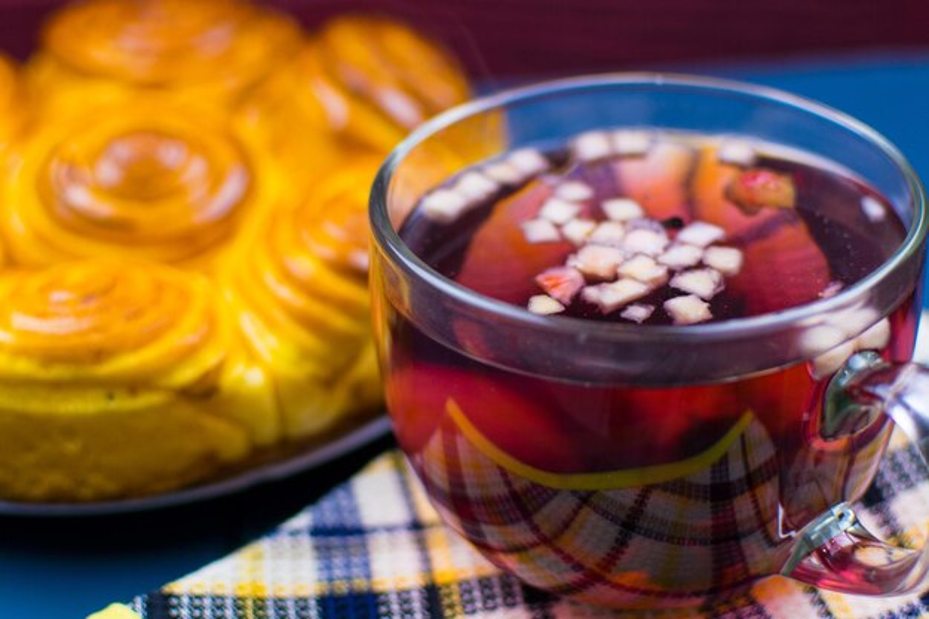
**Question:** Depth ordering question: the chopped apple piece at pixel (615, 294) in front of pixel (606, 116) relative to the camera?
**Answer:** yes

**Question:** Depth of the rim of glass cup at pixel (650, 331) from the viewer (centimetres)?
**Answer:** 29.8 cm

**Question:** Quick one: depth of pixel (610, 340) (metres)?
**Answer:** 0.299 m

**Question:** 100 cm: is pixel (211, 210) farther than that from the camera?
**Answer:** no

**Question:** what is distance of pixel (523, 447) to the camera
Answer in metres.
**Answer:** 0.315 m

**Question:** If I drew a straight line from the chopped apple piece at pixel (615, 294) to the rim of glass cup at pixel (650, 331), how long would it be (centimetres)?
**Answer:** 2.6 cm

